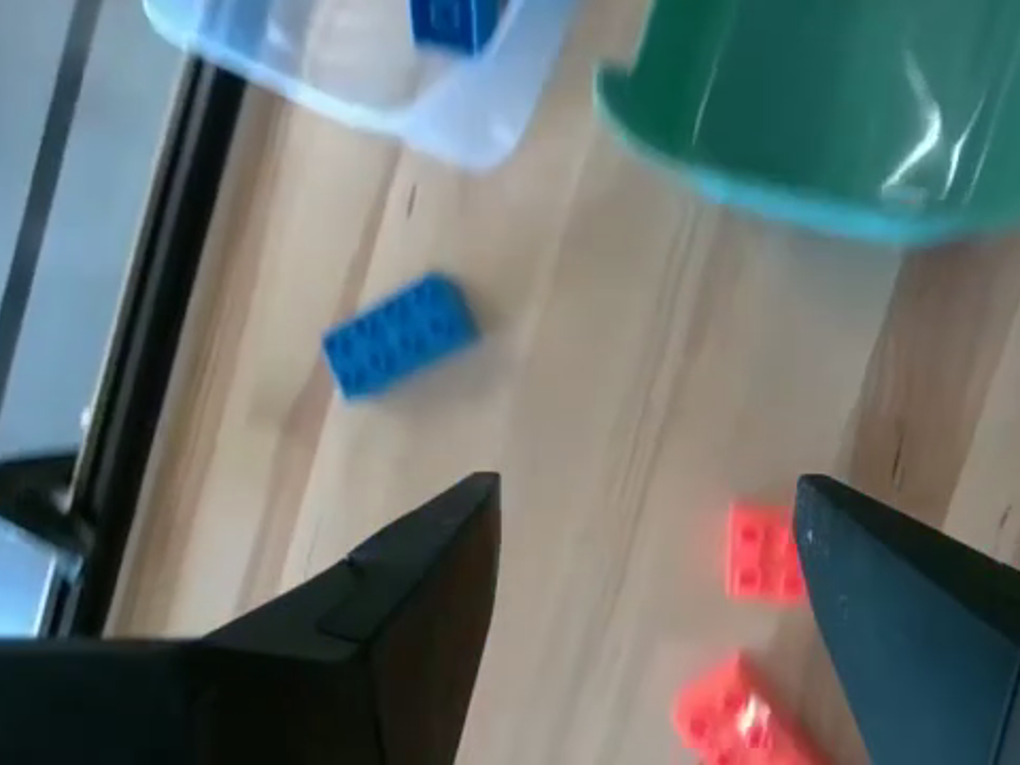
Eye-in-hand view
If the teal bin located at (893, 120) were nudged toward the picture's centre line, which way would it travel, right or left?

Left

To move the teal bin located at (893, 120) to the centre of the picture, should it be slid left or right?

Left

